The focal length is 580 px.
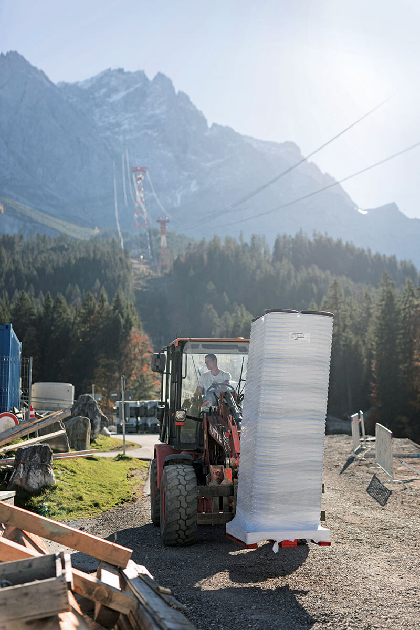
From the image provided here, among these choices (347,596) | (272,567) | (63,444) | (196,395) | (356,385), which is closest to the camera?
(347,596)

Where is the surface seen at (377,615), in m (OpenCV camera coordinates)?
(1.48, 2.64, 5.13)

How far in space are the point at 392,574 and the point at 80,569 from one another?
137 inches

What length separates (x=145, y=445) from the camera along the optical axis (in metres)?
26.8

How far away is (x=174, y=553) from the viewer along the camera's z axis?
7.38 metres

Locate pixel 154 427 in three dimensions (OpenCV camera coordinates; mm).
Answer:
(-3714, 7551, 39062)

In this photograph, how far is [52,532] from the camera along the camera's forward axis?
16.9 feet

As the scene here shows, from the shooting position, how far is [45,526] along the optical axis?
517cm

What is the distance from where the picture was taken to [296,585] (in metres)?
6.16

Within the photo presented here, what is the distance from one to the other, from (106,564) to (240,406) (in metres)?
3.87

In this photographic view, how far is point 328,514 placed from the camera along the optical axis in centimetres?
1031

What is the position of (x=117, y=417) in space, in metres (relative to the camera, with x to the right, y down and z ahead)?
(-6.34, 7.06, 40.09)

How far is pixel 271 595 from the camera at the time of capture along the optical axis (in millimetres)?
5816

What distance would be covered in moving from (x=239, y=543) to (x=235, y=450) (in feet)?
4.18

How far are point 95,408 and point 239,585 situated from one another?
64.1 feet

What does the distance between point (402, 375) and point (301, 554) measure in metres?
56.2

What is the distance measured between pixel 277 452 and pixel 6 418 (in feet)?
29.7

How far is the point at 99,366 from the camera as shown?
249ft

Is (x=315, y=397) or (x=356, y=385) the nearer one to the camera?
(x=315, y=397)

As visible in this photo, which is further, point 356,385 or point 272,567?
point 356,385

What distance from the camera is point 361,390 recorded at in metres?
74.4

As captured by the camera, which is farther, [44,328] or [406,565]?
[44,328]

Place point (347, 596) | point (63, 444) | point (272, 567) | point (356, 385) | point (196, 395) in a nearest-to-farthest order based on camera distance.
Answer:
1. point (347, 596)
2. point (272, 567)
3. point (196, 395)
4. point (63, 444)
5. point (356, 385)
